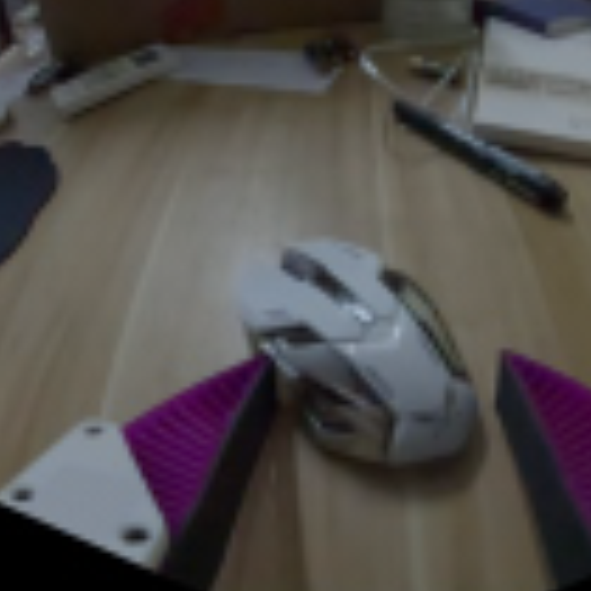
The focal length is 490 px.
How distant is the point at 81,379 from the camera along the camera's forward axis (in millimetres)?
228

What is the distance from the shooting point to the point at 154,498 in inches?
3.71

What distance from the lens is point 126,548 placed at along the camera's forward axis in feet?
0.250

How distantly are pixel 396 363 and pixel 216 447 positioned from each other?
0.074m

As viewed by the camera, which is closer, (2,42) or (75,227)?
(75,227)

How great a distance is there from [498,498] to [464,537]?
0.021m

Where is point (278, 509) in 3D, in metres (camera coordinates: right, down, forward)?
(-0.010, 0.085, 0.180)

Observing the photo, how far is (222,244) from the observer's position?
0.279 meters

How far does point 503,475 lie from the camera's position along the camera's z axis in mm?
174

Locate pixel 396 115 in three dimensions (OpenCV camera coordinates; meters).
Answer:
(0.072, -0.129, 0.333)

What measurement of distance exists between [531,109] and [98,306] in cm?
31.3

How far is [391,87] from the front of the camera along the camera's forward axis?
1.251ft

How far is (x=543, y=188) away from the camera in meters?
0.258

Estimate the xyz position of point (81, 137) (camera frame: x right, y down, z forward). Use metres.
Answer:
(-0.190, -0.123, 0.382)

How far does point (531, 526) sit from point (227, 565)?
0.372ft

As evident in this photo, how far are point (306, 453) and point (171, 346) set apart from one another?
0.280 ft

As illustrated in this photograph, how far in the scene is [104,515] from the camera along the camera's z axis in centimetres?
8.4

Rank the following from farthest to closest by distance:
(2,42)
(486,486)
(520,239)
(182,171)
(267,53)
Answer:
(2,42) → (267,53) → (182,171) → (520,239) → (486,486)

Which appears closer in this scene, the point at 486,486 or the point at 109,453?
the point at 109,453

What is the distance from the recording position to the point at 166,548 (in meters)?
0.080

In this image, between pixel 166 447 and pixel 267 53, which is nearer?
pixel 166 447

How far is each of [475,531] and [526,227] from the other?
17.4cm

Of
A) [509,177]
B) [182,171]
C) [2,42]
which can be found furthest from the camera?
[2,42]
